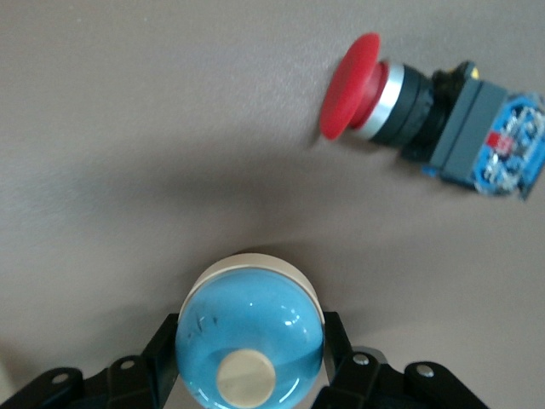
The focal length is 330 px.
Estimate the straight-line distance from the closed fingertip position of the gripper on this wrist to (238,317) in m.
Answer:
0.05

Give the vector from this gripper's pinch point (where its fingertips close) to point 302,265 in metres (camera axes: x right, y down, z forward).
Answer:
(0.024, -0.032, -0.012)

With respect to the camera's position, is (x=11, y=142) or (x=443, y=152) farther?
(x=11, y=142)

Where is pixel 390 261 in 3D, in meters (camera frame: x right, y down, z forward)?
(0.053, 0.025, 0.151)

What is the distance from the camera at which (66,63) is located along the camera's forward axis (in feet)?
0.44

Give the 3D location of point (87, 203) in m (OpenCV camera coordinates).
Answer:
(-0.083, -0.001, 0.146)

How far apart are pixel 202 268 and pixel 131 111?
7.5 cm

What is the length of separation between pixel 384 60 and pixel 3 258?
0.18 meters

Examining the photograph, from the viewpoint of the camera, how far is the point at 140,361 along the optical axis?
11.3cm

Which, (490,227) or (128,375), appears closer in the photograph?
(128,375)

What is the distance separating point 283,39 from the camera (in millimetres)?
131

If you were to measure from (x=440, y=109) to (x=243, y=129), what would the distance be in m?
0.07

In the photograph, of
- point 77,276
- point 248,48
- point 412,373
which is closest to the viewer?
point 412,373

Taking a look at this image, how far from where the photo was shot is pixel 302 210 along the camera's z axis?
5.75 inches

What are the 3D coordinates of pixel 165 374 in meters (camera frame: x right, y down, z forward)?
(-0.043, 0.066, 0.128)

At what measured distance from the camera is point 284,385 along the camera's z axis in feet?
0.39

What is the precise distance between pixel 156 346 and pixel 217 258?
0.04 meters

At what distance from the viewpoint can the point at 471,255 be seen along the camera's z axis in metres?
0.15

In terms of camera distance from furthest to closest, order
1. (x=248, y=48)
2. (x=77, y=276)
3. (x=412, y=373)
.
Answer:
(x=77, y=276)
(x=248, y=48)
(x=412, y=373)

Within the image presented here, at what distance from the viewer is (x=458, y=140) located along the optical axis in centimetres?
11.1

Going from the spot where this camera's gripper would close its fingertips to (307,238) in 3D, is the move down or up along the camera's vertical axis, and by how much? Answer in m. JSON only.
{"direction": "up", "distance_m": 0.045}

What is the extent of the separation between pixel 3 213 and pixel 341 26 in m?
0.17

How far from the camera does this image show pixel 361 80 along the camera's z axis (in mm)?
106

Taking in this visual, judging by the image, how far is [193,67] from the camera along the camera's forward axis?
13.3 cm

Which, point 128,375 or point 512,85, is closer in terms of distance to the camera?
point 128,375

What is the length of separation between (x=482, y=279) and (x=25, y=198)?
0.695 feet

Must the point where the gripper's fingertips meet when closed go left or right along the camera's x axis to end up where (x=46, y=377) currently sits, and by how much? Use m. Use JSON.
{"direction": "left", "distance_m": 0.060}
